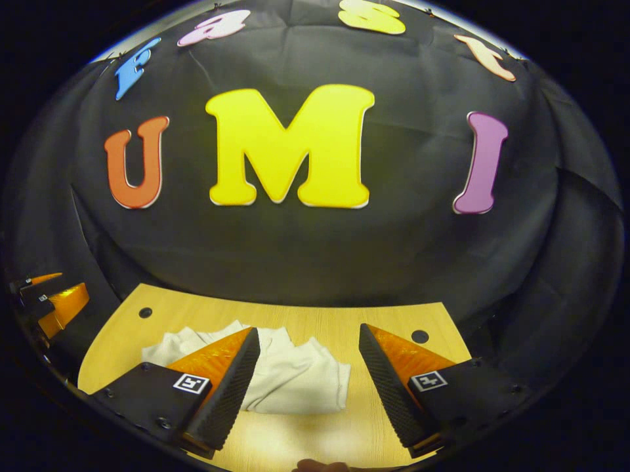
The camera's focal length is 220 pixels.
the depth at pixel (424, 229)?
About 18.8 in.
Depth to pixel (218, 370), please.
About 3.0 in.
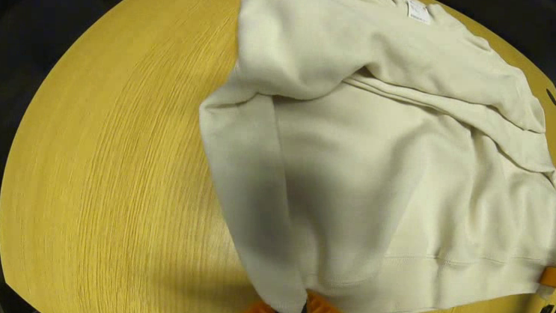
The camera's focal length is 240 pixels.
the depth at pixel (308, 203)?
About 5.6 in.
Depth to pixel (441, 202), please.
About 5.9 in.
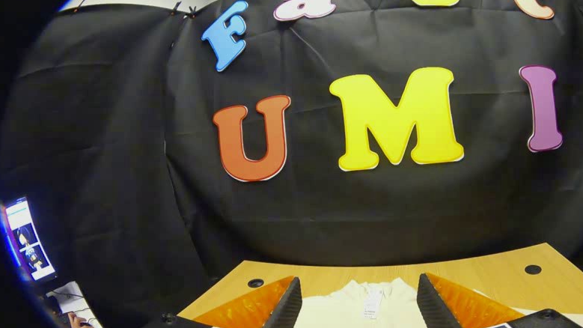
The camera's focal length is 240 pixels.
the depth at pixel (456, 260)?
About 20.6 in.
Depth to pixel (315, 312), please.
About 18.4 in.
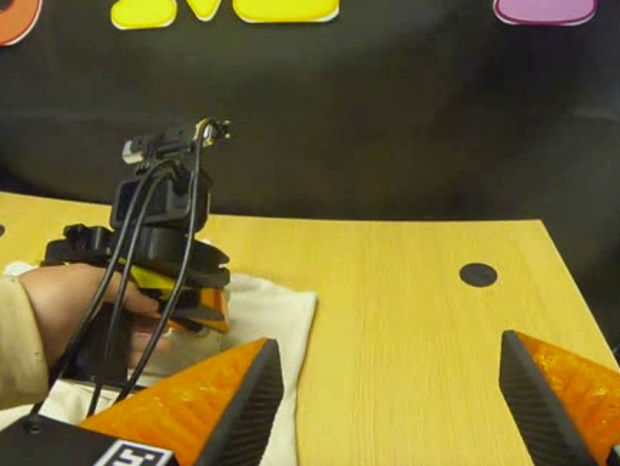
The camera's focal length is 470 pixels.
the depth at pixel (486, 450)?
About 15.5 in.
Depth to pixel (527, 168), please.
About 27.0 in.
